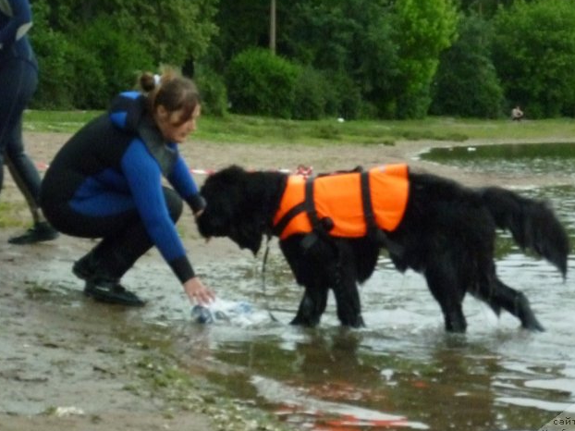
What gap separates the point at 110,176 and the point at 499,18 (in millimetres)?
64426

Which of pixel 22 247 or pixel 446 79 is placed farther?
pixel 446 79

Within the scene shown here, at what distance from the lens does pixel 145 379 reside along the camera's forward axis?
5.72 metres

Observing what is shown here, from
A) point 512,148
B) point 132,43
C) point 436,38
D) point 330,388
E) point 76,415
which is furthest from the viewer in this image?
point 436,38

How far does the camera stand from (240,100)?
50.9 metres

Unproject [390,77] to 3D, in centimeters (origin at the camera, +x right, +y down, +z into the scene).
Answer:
(438, -588, 5703)

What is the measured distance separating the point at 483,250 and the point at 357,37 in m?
49.7

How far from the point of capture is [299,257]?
25.0ft

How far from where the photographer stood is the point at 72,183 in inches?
307

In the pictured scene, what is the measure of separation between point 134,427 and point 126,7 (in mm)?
42274

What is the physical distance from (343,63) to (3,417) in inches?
2043

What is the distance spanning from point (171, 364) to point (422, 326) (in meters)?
2.15

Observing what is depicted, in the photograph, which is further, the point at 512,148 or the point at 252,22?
the point at 252,22

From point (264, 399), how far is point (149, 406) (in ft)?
2.43

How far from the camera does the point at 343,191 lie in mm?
7480

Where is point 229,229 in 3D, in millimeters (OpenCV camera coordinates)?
(-335, 83, 7778)

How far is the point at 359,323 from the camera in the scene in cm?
772

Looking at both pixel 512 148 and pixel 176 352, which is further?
pixel 512 148

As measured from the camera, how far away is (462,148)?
114 feet

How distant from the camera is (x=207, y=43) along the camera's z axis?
163 ft

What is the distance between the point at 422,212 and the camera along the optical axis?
754 cm

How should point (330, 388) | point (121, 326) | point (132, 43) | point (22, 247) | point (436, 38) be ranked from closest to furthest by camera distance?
point (330, 388), point (121, 326), point (22, 247), point (132, 43), point (436, 38)

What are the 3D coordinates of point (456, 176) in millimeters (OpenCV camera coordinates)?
(2597, -605, 20638)
